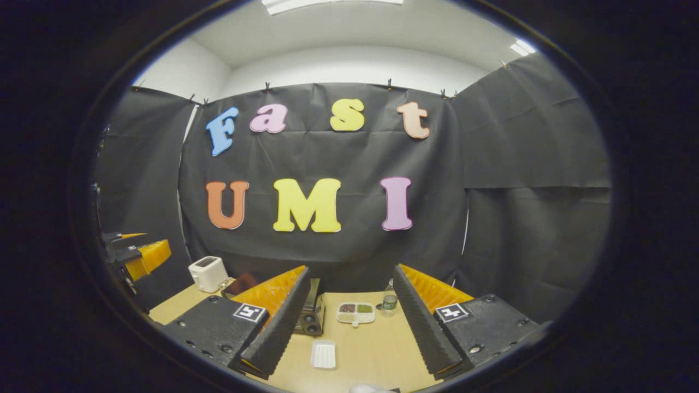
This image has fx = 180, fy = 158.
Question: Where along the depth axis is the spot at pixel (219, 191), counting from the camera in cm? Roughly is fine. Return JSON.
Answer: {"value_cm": 80}

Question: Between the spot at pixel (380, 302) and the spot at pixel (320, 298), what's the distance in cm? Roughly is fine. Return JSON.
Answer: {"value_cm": 33}

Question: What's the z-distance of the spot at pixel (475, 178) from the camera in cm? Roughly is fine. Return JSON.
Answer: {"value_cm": 76}

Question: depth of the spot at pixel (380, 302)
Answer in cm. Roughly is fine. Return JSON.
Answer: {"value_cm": 69}

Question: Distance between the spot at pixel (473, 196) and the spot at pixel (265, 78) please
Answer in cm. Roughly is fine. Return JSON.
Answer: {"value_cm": 159}

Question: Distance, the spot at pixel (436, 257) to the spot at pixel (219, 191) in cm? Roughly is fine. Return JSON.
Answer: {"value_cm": 132}

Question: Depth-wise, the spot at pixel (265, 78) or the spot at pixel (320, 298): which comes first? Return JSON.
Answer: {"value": "spot at pixel (320, 298)"}

